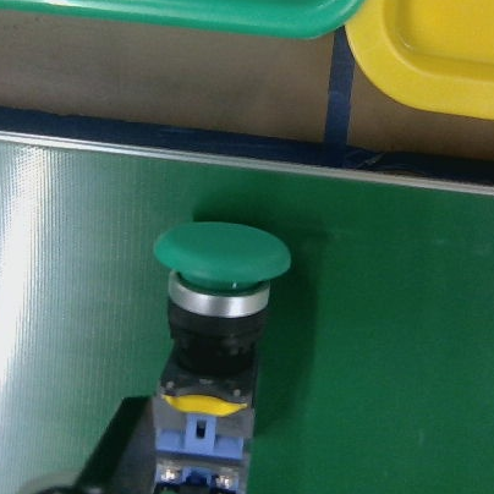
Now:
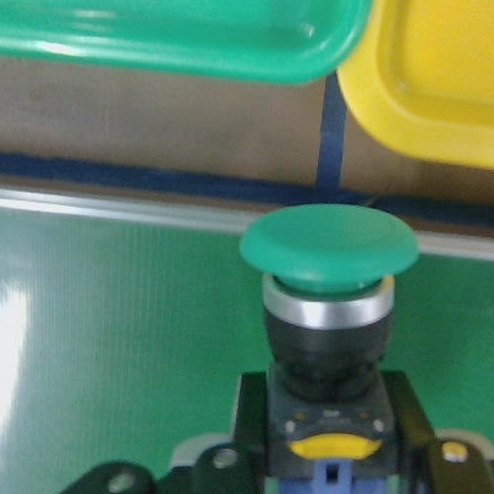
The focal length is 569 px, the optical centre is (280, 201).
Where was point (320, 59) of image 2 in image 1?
[329, 13]
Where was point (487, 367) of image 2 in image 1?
[490, 304]
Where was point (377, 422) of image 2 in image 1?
moved
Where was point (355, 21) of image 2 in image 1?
out of view
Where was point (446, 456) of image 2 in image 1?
on the gripper
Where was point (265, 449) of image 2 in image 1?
on the gripper
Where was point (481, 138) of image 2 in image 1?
[484, 92]
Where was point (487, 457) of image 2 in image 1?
on the gripper
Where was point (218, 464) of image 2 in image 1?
on the gripper
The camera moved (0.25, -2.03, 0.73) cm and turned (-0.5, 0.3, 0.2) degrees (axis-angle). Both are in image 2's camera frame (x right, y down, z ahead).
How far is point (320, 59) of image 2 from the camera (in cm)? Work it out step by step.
Same point in image 1: (329, 13)
Lens distortion: small
Corrected for the turn = (329, 13) rotated by (0.5, -0.3, -0.2) degrees = (325, 7)
Shift in y = 7 - 59 = -52 px
Pixels from centre = 7 - 201 = -194 px
Depth = (focal length · move down - pixels from centre · move ahead) / shift = (569 · (-2.03) - (-194) · 0.73) / (-52) = (-1155.07 - (-141.62)) / (-52) = -1013.45 / (-52) = 19.5 cm
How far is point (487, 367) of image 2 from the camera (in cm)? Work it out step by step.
Same point in image 1: (490, 304)
Lens distortion: small
Corrected for the turn = (490, 304) rotated by (0.5, -0.3, -0.2) degrees = (487, 298)
Shift in y = 298 - 367 = -69 px
Pixels from centre = 298 - 201 = 97 px
Depth = (focal length · move down - pixels from centre · move ahead) / shift = (569 · (-2.03) - 97 · 0.73) / (-69) = (-1155.07 - 70.81) / (-69) = -1225.88 / (-69) = 17.8 cm
